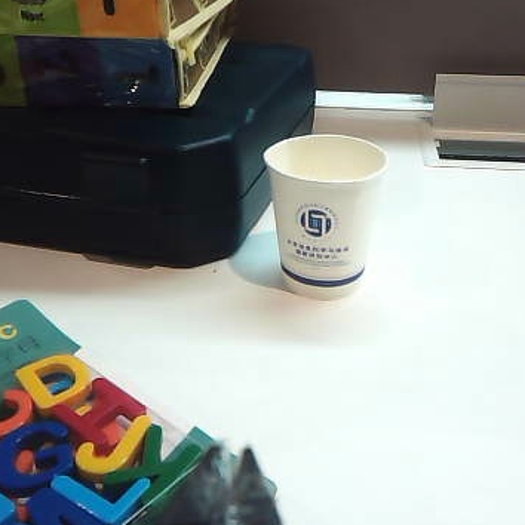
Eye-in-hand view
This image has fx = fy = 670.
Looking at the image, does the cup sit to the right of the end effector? yes
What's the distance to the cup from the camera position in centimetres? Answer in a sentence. It's 39.7 cm away.
